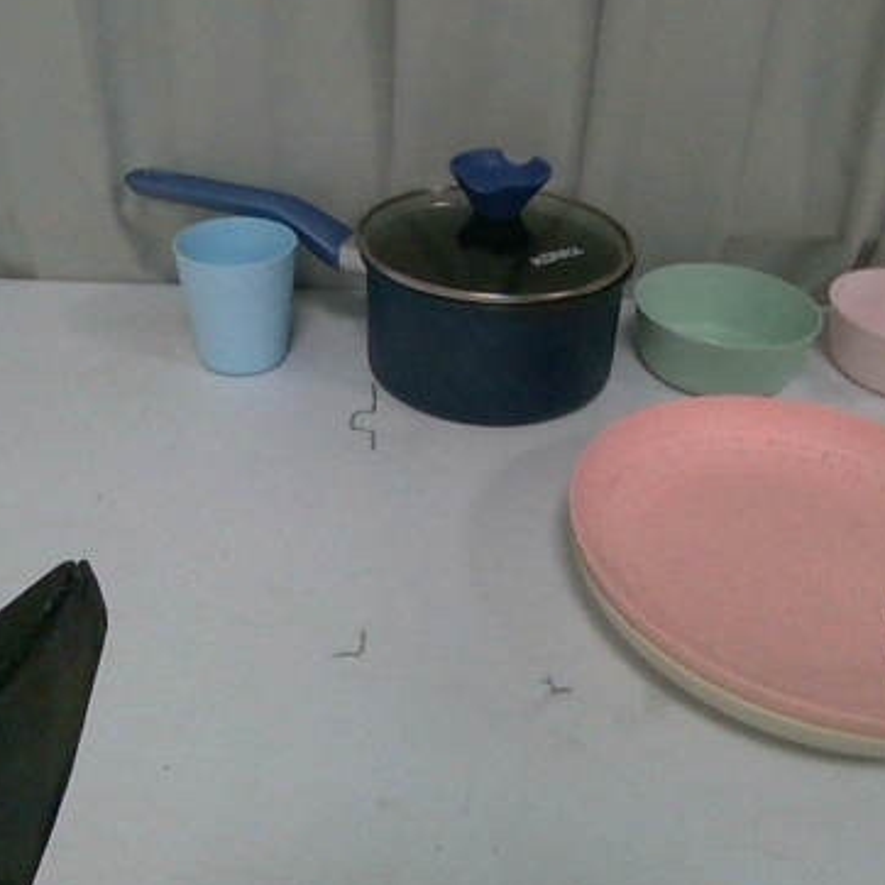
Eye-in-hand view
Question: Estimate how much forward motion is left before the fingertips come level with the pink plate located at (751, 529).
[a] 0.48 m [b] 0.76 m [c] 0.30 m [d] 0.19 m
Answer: c

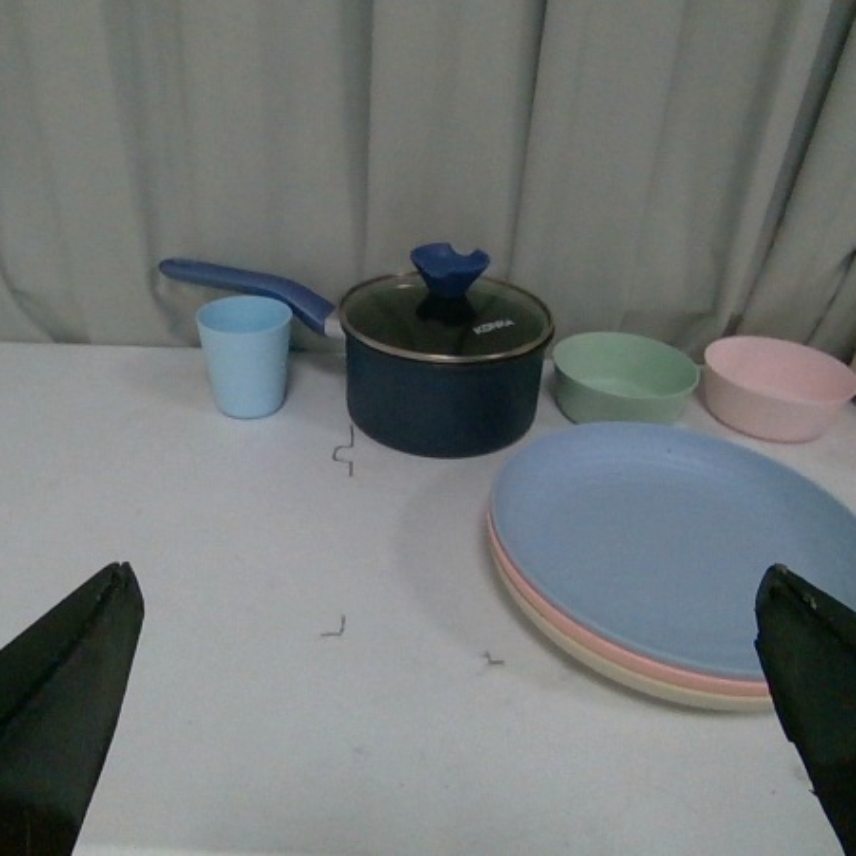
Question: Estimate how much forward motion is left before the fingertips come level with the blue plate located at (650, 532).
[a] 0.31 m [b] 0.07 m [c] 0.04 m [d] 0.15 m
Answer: a

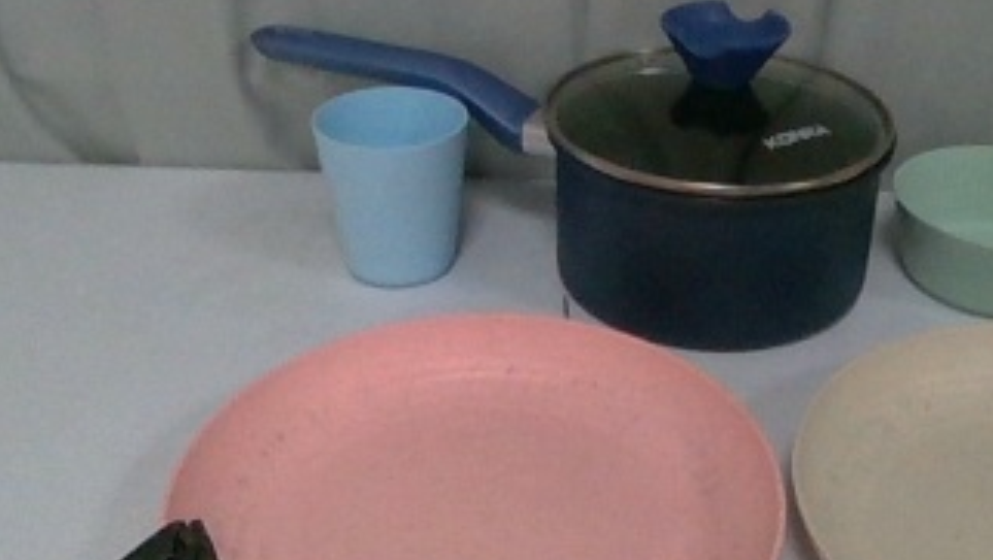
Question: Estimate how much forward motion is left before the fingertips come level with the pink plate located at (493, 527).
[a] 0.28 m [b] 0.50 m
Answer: a

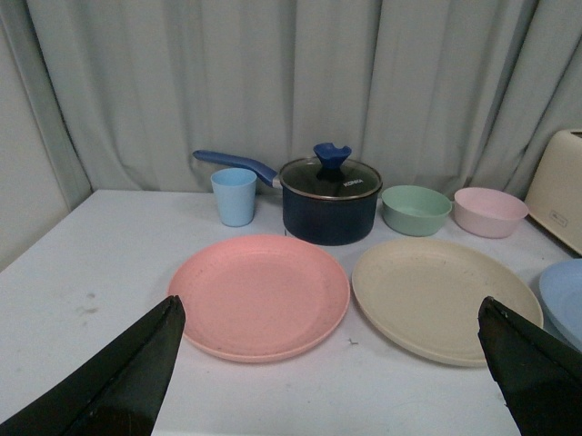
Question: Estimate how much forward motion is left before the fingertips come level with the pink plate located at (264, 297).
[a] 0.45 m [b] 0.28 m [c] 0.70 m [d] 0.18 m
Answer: b

